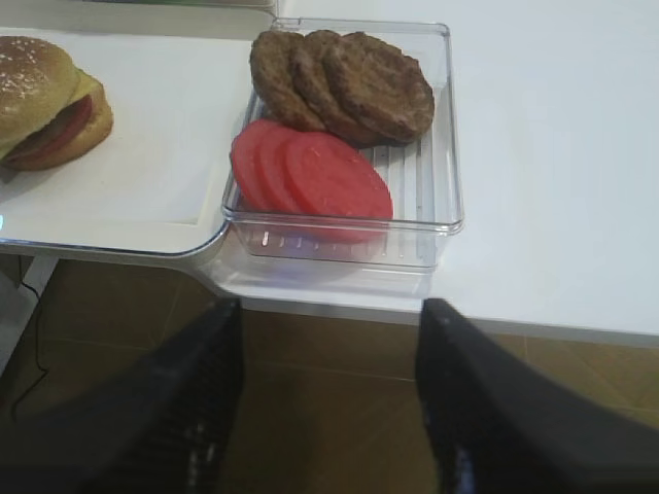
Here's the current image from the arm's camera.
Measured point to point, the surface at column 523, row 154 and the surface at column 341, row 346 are 69.9 cm apart.
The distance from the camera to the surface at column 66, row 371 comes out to 93.6 cm.
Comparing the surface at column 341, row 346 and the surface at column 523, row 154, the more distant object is the surface at column 341, row 346.
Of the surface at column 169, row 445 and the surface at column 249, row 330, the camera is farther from the surface at column 249, row 330.
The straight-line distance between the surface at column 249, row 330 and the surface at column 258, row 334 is 2.1 cm.
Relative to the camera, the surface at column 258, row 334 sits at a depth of 96.5 cm.
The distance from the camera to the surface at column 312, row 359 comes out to 93.5 cm.
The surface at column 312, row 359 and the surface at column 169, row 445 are 89.1 cm apart.
